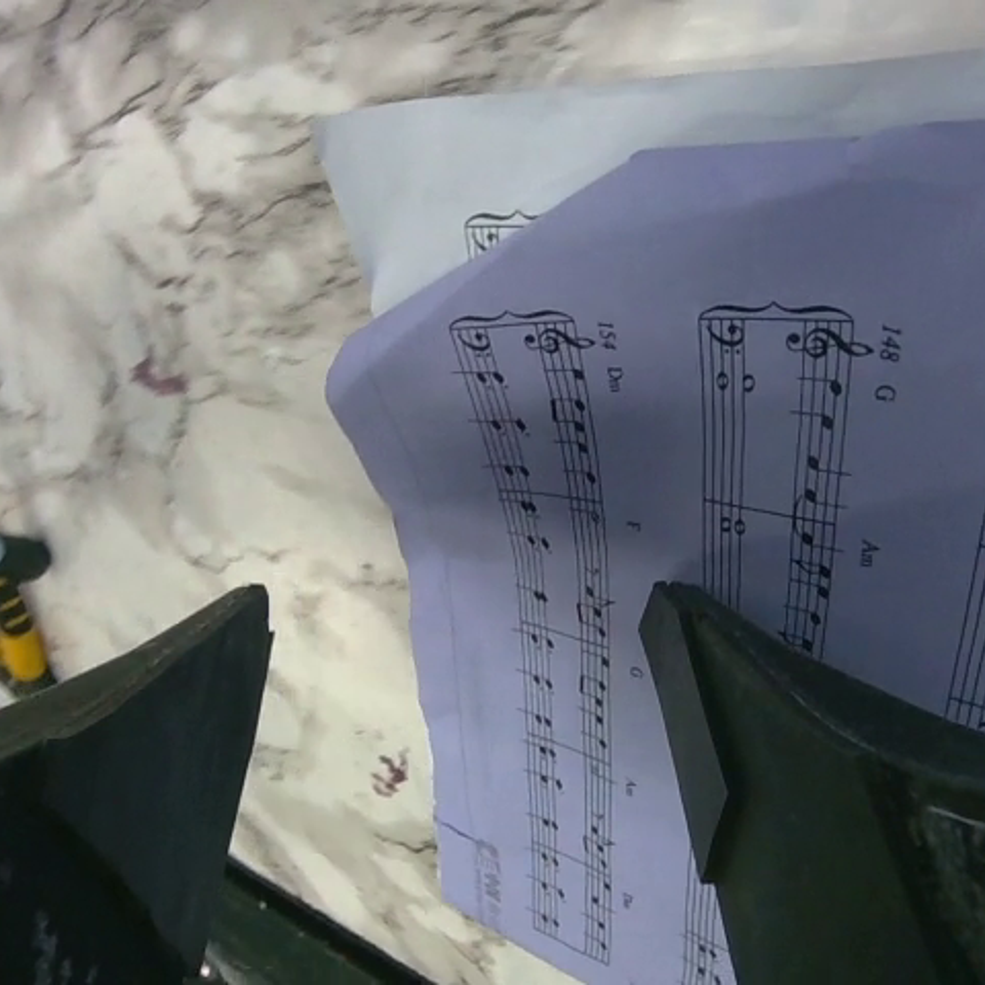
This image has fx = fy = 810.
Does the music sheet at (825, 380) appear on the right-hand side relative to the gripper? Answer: yes
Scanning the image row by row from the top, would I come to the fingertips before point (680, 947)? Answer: yes
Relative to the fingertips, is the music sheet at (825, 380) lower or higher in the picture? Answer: higher
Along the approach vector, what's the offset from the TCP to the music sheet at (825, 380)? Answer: approximately 0.007 m
